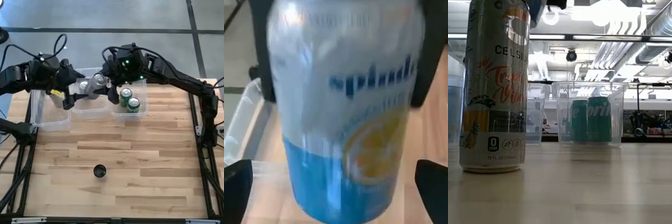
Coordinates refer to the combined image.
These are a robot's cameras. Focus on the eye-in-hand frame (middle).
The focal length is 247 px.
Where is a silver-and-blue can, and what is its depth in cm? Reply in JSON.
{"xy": [344, 119], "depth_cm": 9.8}
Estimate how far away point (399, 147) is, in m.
0.117
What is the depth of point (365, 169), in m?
0.113
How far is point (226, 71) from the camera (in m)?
2.148
